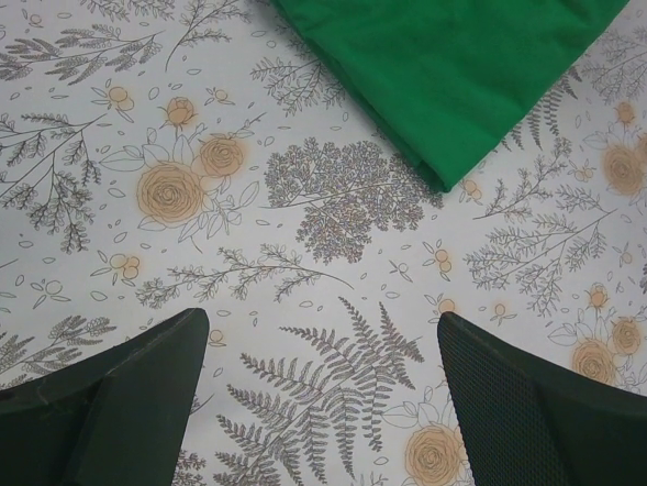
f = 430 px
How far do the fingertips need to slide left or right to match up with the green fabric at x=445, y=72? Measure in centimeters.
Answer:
right: 8.6 centimeters
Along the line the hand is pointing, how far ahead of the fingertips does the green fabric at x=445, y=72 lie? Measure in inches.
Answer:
roughly 8.5 inches
